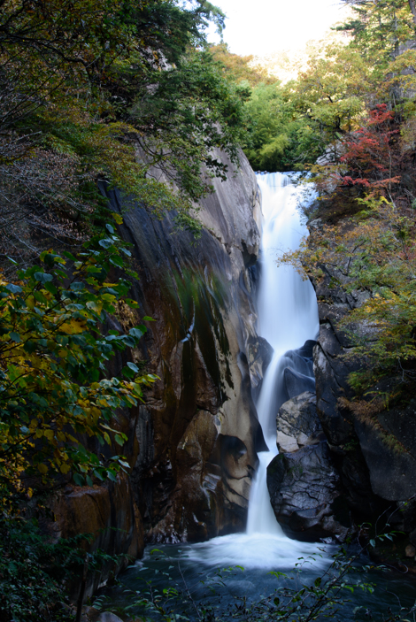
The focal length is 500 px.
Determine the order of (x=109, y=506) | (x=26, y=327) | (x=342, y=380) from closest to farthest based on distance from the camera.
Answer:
(x=26, y=327) → (x=109, y=506) → (x=342, y=380)

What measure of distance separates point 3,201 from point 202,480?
26.5 ft

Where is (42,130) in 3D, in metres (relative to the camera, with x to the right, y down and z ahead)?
(-2.61, -2.87, 7.98)

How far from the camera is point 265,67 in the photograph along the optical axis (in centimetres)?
3539

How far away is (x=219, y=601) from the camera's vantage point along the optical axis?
4046 millimetres

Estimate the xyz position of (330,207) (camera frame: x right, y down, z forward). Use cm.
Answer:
(451, -381, 1796)

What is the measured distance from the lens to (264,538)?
12277 millimetres

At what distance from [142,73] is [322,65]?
976 cm

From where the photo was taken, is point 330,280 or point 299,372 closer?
point 330,280

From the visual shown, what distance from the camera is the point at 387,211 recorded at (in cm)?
1323

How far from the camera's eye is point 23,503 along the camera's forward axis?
637cm

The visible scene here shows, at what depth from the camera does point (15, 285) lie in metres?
2.37

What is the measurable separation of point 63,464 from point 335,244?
1174 centimetres

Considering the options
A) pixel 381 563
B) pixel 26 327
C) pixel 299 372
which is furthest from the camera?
pixel 299 372

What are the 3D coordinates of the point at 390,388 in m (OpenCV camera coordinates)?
(4.13, 1.74, 11.28)

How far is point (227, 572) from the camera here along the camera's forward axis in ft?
30.2

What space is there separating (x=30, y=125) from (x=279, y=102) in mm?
21904

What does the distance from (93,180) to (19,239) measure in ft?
9.42

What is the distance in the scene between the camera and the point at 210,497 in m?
12.3

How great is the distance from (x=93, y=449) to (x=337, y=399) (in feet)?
21.8

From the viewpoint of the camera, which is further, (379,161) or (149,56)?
(379,161)

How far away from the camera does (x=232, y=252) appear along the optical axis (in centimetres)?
1729

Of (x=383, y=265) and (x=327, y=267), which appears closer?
(x=383, y=265)
